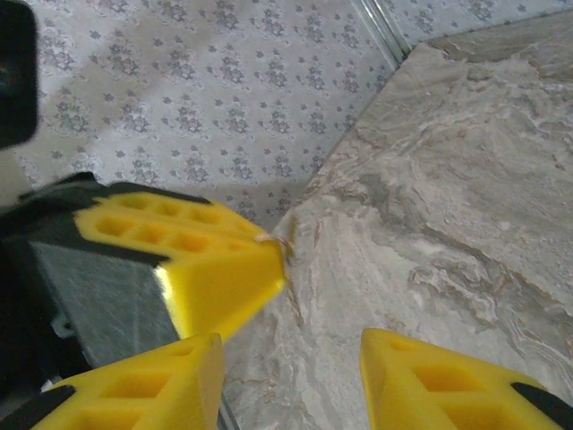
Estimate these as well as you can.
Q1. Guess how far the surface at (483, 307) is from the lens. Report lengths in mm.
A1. 325 mm

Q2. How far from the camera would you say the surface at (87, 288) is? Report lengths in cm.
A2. 9.4 cm

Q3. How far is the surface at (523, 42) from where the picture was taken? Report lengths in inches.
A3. 19.6 in

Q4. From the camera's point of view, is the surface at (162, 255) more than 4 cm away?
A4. yes

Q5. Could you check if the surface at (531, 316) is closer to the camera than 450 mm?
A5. yes

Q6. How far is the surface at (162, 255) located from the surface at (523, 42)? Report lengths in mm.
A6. 607 mm

